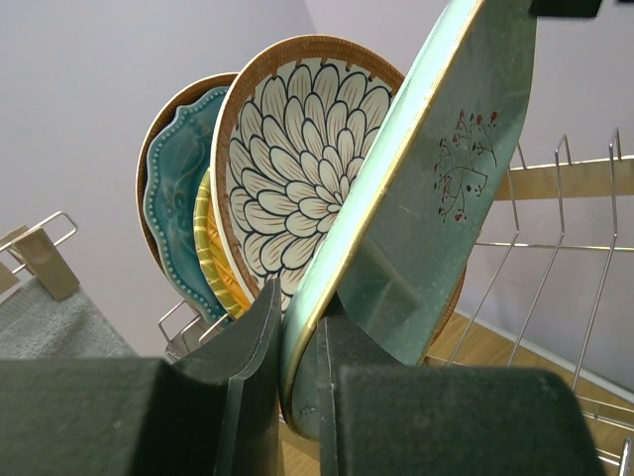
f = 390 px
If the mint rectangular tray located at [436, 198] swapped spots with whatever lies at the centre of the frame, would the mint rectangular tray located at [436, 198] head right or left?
left
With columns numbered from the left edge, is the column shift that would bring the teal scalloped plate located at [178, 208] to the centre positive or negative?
positive
